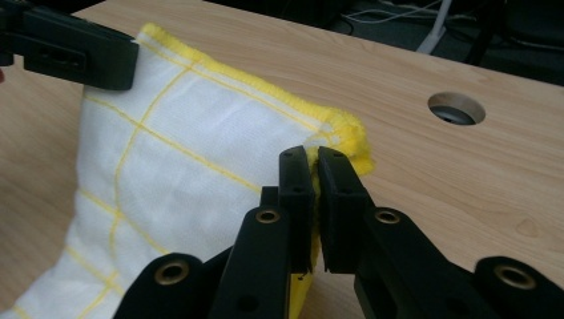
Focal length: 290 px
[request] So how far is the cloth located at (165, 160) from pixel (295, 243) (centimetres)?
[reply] ~6.2 centimetres
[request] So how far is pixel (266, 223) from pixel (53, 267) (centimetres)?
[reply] ~17.8 centimetres
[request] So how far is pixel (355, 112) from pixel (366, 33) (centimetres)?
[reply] ~158.8 centimetres
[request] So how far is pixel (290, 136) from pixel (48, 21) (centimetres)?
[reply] ~10.7 centimetres
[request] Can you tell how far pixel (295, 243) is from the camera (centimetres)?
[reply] ~7.5 centimetres
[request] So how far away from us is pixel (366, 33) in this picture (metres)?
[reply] ~1.647 metres
